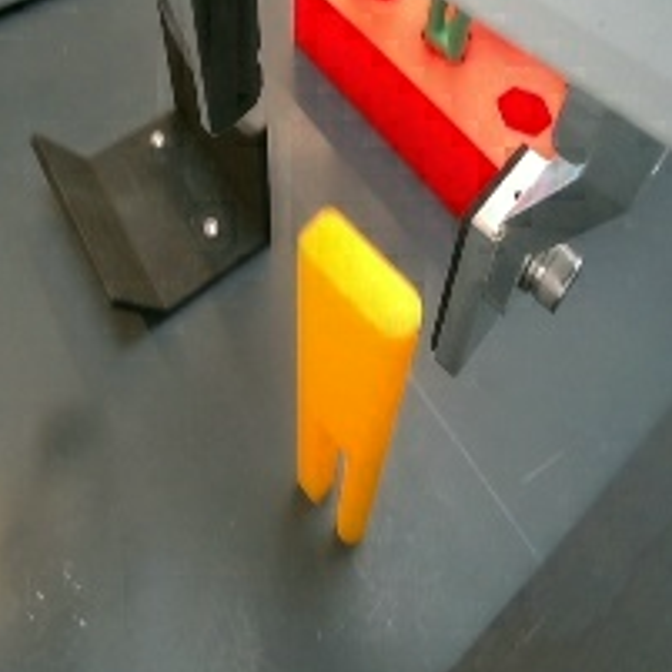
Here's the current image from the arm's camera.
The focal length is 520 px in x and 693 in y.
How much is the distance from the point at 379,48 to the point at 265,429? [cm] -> 21.0
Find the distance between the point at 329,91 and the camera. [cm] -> 40.9
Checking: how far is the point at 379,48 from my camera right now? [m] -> 0.355
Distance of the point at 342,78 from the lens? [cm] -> 40.1
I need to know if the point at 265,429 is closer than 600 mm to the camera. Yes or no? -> Yes
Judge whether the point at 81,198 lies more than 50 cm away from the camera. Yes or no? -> No
